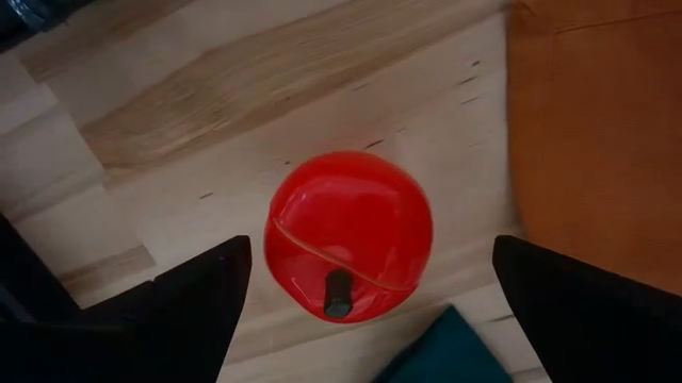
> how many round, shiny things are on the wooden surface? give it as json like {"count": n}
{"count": 1}
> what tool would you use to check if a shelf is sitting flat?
a spirit level
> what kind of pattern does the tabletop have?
it has a light wood grain with a few small dark streaks.
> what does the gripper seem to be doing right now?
it looks like it's lining up over the red toy fruit with its jaws open, maybe to pick it up.
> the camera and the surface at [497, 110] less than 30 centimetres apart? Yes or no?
Yes
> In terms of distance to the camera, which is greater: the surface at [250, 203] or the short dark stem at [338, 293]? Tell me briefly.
The surface at [250, 203] sits farther back.
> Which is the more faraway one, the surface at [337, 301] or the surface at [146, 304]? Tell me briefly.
The surface at [337, 301] sits farther back.
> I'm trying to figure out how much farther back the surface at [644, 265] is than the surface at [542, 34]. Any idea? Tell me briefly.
Estimated 2.4 centimetres.
